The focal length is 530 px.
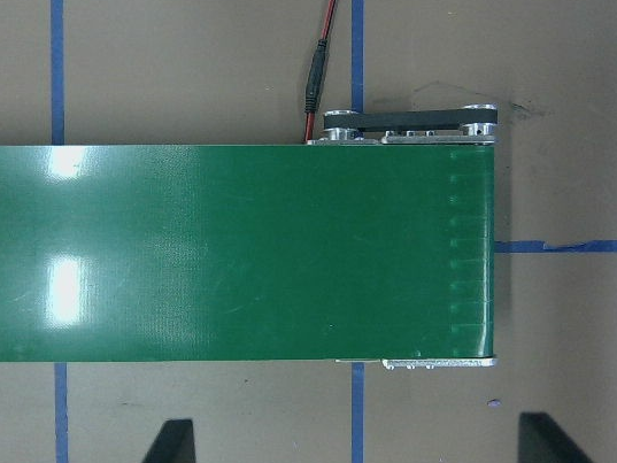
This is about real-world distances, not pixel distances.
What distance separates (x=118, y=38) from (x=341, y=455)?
383 mm

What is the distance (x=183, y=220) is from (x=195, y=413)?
0.171 metres

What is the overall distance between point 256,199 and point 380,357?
139mm

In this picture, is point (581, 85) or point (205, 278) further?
point (581, 85)

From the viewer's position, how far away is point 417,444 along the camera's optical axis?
0.439m

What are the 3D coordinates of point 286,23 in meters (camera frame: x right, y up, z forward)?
(-0.017, 0.167, 0.425)

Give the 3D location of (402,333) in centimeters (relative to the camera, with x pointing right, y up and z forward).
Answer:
(6.5, -7.1, 36.7)

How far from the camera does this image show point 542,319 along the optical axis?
0.436m

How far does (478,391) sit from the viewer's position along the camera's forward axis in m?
0.437

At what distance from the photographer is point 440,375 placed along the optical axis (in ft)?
1.432

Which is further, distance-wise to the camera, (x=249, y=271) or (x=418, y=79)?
(x=418, y=79)

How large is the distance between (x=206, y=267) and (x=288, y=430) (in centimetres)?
16.5

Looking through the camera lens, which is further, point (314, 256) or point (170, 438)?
point (314, 256)

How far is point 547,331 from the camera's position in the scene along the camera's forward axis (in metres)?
0.436

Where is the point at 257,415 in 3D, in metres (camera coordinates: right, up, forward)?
(-0.041, -0.150, 0.436)

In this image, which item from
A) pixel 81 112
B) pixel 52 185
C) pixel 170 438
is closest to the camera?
pixel 170 438

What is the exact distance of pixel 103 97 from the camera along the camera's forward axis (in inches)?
16.75

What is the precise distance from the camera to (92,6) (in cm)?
42.3

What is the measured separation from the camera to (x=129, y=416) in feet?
1.428

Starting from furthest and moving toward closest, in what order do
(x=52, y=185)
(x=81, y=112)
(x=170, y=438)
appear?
(x=81, y=112) → (x=52, y=185) → (x=170, y=438)

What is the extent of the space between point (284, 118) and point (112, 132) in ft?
0.453

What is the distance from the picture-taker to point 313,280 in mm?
367

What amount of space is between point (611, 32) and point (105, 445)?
1.750ft
